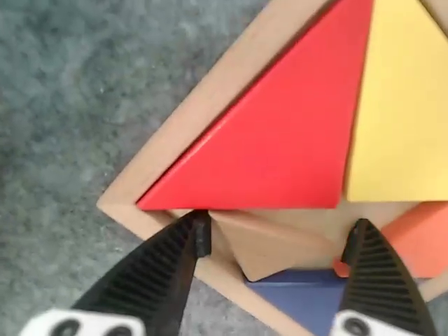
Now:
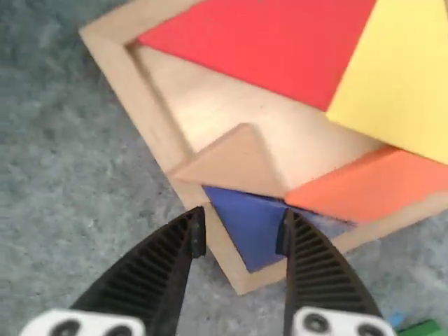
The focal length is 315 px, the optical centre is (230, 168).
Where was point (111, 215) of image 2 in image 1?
hidden
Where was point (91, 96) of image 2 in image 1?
[98, 244]
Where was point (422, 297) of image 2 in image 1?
out of view
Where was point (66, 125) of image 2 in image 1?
[84, 268]
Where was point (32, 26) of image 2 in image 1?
[33, 203]
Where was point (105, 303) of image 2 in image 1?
on the gripper
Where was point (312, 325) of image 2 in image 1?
on the gripper
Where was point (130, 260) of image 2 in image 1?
on the gripper
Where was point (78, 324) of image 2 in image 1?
on the gripper
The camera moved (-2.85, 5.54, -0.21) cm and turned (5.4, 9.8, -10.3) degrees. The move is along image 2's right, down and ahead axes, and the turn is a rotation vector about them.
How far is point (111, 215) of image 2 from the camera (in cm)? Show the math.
In image 1: hidden, so can't triangulate
Depth ≈ 13.2 cm
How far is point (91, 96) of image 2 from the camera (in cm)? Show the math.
In image 1: (98, 244)
Lens distortion: small
Without the rotation = (98, 244) rotated by (-5.4, -9.8, 10.3) degrees = (8, 252)
Shift in y = 252 − 96 = 156 px
Pixels from centre = 252 − 168 = 84 px
Depth = (focal length × move down − pixels from centre × move ahead) / shift = (315 × 5.54 − 84 × (-0.21)) / 156 = (1745.1 − (-17.64)) / 156 = 1762.74 / 156 = 11.3 cm
